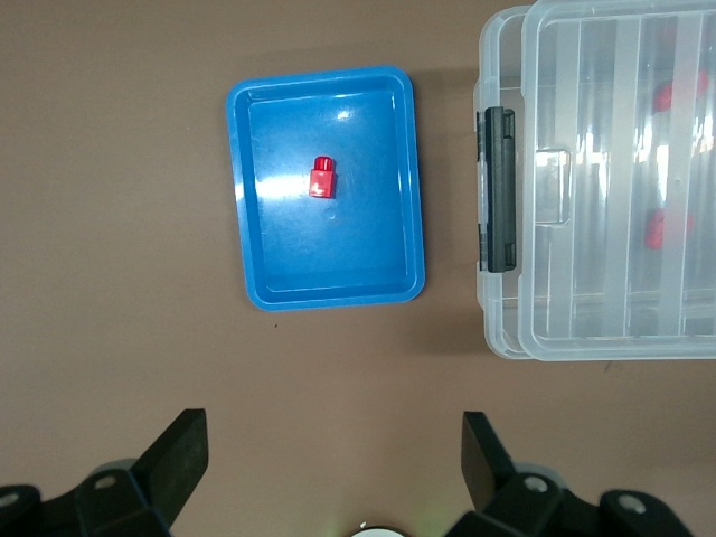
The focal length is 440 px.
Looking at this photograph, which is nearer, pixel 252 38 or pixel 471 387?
pixel 252 38

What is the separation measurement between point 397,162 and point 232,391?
0.44m

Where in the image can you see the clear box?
(593, 224)

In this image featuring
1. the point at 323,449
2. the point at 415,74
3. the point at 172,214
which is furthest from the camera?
the point at 323,449

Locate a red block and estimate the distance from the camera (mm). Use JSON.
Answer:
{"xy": [322, 177], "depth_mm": 617}

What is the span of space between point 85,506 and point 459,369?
0.63m

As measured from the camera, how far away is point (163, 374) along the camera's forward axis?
696 millimetres

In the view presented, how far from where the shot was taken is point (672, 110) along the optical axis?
0.47 meters

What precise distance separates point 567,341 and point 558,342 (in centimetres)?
1.5

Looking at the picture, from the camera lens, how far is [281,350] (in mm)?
684

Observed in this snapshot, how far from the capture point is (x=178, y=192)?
656mm

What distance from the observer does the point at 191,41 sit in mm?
625

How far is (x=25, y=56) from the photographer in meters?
0.64

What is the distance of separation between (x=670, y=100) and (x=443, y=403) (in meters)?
0.50

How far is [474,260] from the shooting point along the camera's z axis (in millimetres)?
654

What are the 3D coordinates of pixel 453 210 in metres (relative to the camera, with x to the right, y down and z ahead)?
(0.137, -0.093, 0.645)

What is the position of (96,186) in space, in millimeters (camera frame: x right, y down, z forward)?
(-405, -133, 659)

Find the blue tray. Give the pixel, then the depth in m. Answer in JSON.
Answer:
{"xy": [380, 280], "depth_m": 0.664}

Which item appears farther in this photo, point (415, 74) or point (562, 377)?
point (562, 377)

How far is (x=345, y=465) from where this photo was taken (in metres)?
0.71
